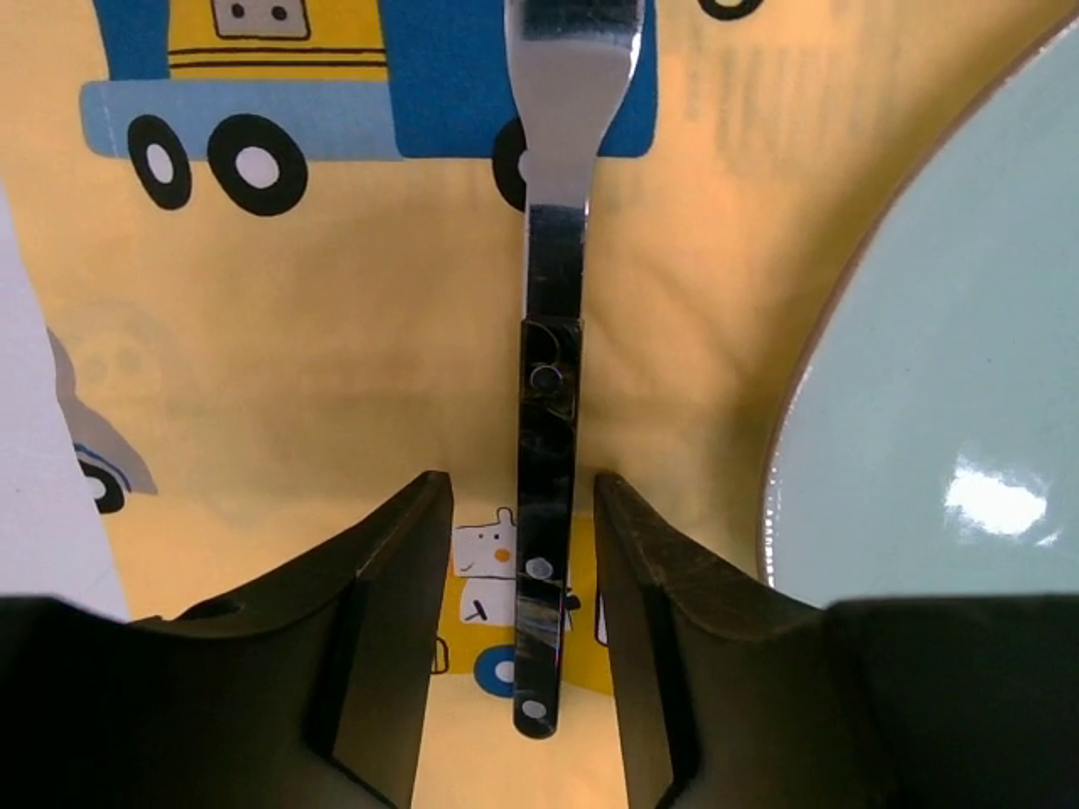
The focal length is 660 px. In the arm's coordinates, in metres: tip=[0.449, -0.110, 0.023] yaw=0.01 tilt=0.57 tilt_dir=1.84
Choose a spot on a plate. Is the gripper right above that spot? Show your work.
Plate: pixel (923, 464)
Spot straight below the gripper: (518, 485)
Gap right in the image ≈ 0.080 m
Gap up in the image ≈ 0.013 m
Image right, in the arm's axes = (cos(yaw), sin(yaw)) = (cos(0.01), sin(0.01)) = (1.000, 0.010)
Image up, in the arm's axes = (-sin(yaw), cos(yaw)) = (-0.010, 1.000)
Move = gap right × image right + gap up × image up = 0.080 × (1.000, 0.010) + 0.013 × (-0.010, 1.000) = (0.080, 0.014) m
Target = tip + move = (0.449, -0.110) + (0.080, 0.014) = (0.529, -0.096) m
Length of the move = √(0.080² + 0.014²) = 0.081 m
Lined up (within 0.02 m)? 0.081 ≥ 0.02, so no
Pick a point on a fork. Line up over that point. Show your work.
Fork: pixel (570, 49)
Spot straight below the gripper: (518, 485)
Gap right in the image ≈ 0.013 m
Gap up in the image ≈ 0.086 m
Image right, in the arm's axes = (cos(yaw), sin(yaw)) = (cos(0.01), sin(0.01)) = (1.000, 0.010)
Image up, in the arm's axes = (-sin(yaw), cos(yaw)) = (-0.010, 1.000)
Move = gap right × image right + gap up × image up = 0.013 × (1.000, 0.010) + 0.086 × (-0.010, 1.000) = (0.012, 0.086) m
Target = tip + move = (0.449, -0.110) + (0.012, 0.086) = (0.461, -0.024) m
Length of the move = √(0.012² + 0.086²) = 0.087 m
Already lined up (within 0.02 m)? 0.087 ≥ 0.02, so no
